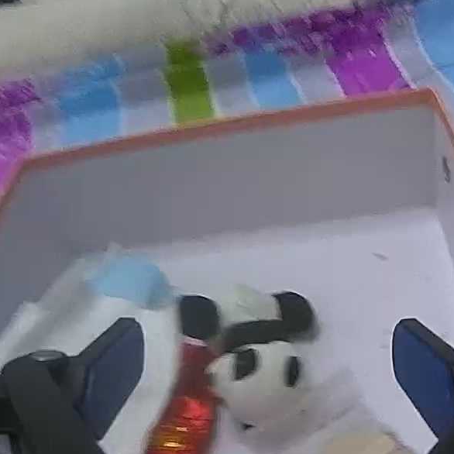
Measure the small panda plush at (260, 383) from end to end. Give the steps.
Actual size ≈ 5.1 cm
Opposite edges: (221, 399), (302, 367)
Apparent size = sqrt((302 - 221)^2 + (399 - 367)^2) = 87 px
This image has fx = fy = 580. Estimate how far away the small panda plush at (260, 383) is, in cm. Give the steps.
Distance from the camera = focal length * actual size / apparent size = 580 * 5.1 / 87 = 34.0 cm
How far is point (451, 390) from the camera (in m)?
0.102
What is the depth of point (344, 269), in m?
0.437
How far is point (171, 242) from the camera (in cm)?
49.7
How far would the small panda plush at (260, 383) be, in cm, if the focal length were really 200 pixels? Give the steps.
Distance from the camera = focal length * actual size / apparent size = 200 * 5.1 / 87 = 11.7 cm
